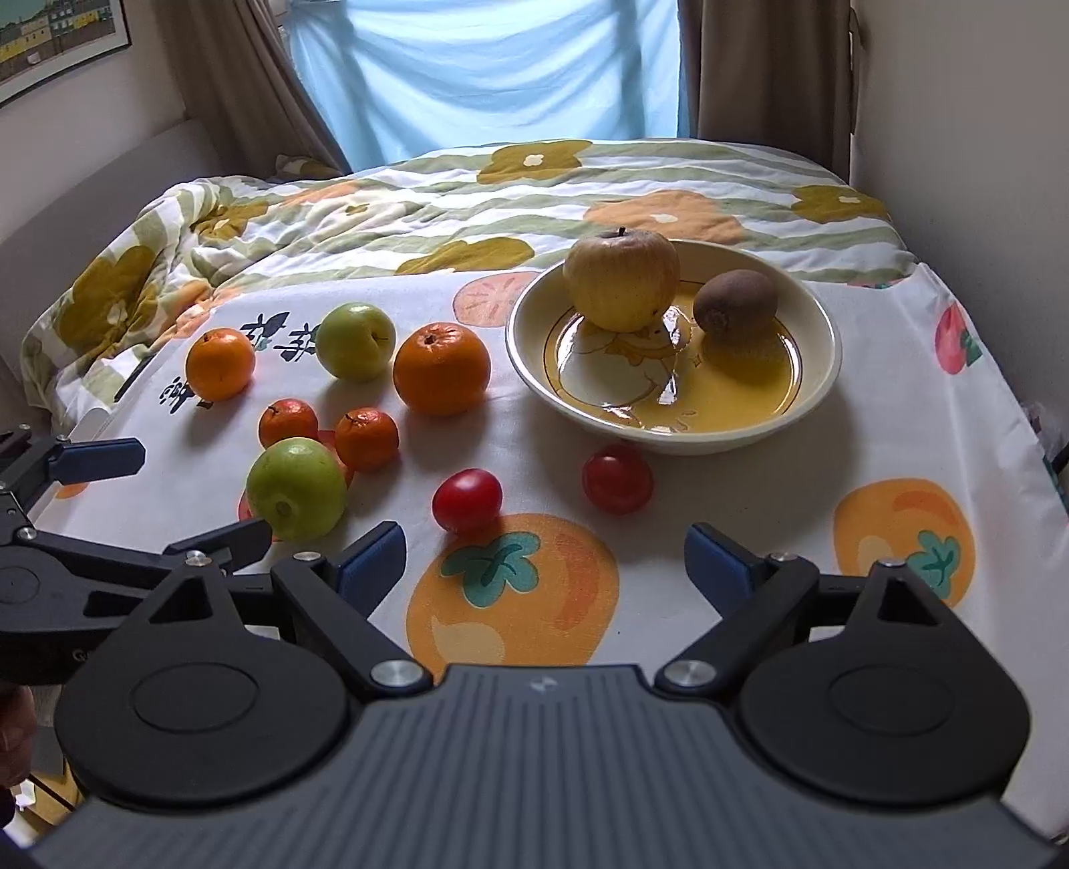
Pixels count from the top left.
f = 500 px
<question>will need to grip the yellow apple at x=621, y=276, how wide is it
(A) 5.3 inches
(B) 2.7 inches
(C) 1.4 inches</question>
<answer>(B) 2.7 inches</answer>
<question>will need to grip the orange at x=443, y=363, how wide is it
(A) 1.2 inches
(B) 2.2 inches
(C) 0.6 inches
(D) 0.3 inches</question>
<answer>(B) 2.2 inches</answer>
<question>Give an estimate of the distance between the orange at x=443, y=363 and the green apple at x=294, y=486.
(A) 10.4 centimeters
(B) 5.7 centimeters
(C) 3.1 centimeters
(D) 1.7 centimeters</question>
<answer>(A) 10.4 centimeters</answer>
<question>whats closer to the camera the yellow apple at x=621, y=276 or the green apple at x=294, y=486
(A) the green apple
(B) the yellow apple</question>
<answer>(A) the green apple</answer>
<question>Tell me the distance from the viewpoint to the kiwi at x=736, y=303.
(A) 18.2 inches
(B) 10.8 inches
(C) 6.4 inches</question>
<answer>(B) 10.8 inches</answer>
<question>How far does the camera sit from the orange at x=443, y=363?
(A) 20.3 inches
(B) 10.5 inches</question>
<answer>(B) 10.5 inches</answer>
